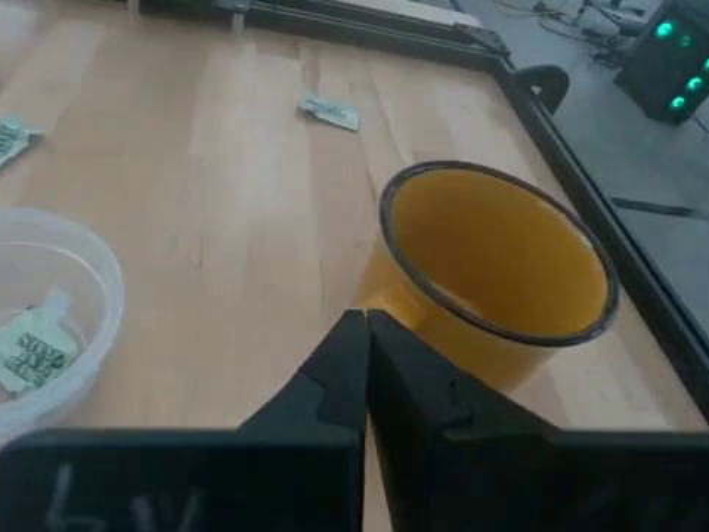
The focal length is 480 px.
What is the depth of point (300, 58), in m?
0.495
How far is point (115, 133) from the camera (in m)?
0.352
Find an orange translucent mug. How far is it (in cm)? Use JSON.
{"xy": [489, 274], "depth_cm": 27.6}
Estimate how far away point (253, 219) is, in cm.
32.4
